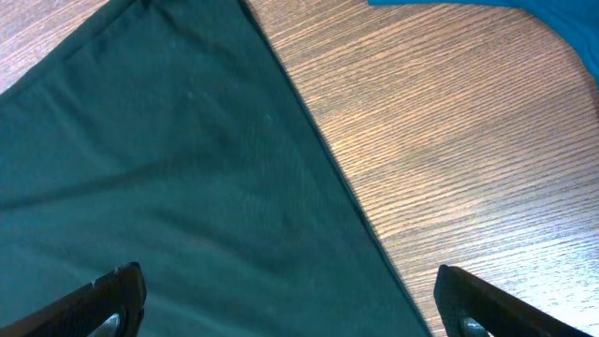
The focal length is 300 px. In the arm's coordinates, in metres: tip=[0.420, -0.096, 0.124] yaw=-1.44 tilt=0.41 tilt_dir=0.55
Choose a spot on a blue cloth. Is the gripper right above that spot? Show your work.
Blue cloth: at (571, 17)
Spot straight below the gripper: (329, 204)
Offset right in the picture ~ 0.145 m
Offset up in the picture ~ 0.121 m
Picture right, in the arm's axes = (cos(yaw), sin(yaw)) = (cos(-1.44), sin(-1.44)) = (0.130, -0.991)
Picture up, in the arm's axes = (-sin(yaw), cos(yaw)) = (0.991, 0.130)
Move = offset right * picture right + offset up * picture up = 0.145 * (0.130, -0.991) + 0.121 * (0.991, 0.130) = (0.139, -0.128) m
Goal = tip + move = (0.420, -0.096) + (0.139, -0.128) = (0.559, -0.224) m
Length of the move = sqrt(0.139**2 + (-0.128)**2) = 0.189 m
Lined up (within 0.02 m)? 0.189 >= 0.02, so no
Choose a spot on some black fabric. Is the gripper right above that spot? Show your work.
Black fabric: at (169, 169)
Spot straight below the gripper: (329, 204)
Offset right in the picture ~ -0.133 m
Offset up in the picture ~ 0.024 m
Picture right, in the arm's axes = (cos(yaw), sin(yaw)) = (cos(-1.44), sin(-1.44)) = (0.130, -0.991)
Picture up, in the arm's axes = (-sin(yaw), cos(yaw)) = (0.991, 0.130)
Move = offset right * picture right + offset up * picture up = -0.133 * (0.130, -0.991) + 0.024 * (0.991, 0.130) = (0.006, 0.135) m
Goal = tip + move = (0.420, -0.096) + (0.006, 0.135) = (0.426, 0.039) m
Length of the move = sqrt(0.006**2 + 0.135**2) = 0.135 m
Lined up (within 0.02 m)? 0.135 >= 0.02, so no
